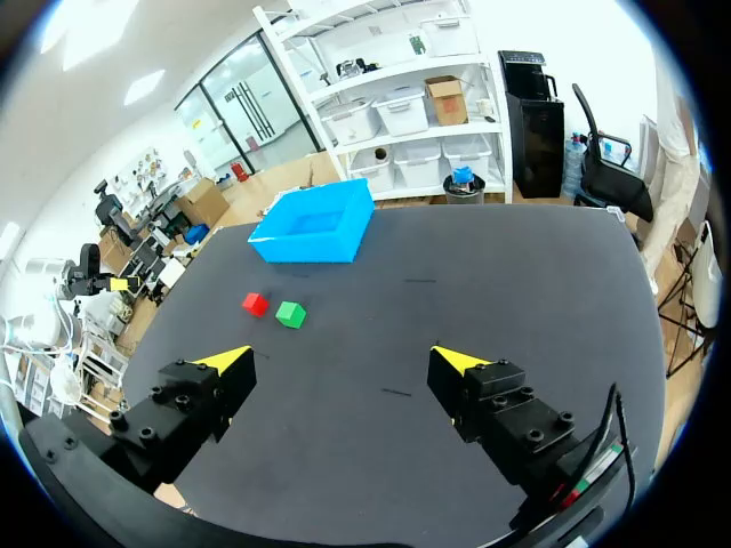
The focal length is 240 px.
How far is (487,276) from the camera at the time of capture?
295mm

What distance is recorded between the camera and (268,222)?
517mm

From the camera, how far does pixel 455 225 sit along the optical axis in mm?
384

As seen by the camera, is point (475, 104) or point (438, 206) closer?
point (438, 206)

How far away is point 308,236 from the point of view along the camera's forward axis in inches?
15.54

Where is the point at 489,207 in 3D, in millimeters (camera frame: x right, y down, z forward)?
(249, -108, 378)

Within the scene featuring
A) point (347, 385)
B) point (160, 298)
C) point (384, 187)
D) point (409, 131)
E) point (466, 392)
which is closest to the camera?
point (466, 392)

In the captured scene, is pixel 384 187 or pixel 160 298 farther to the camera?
pixel 160 298

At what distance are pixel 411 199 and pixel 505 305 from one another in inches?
58.56

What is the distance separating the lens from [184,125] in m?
3.21

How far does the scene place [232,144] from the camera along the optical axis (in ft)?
11.50

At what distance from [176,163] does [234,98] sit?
1650mm

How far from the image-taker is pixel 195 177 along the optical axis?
317.5 centimetres

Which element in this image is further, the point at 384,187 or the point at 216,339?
the point at 384,187

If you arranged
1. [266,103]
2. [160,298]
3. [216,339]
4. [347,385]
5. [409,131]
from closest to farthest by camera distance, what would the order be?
[347,385], [216,339], [409,131], [160,298], [266,103]

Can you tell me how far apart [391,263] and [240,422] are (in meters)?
0.34

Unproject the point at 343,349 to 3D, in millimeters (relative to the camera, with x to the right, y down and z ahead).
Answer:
(-12, 111, 308)

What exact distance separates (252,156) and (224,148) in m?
0.63

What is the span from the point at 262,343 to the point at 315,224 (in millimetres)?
290

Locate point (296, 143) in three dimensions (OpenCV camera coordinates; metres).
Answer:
(-0.879, -1.954, 3.408)

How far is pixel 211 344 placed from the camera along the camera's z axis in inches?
15.95

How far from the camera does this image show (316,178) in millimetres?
2455

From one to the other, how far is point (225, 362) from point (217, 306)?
1.531ft
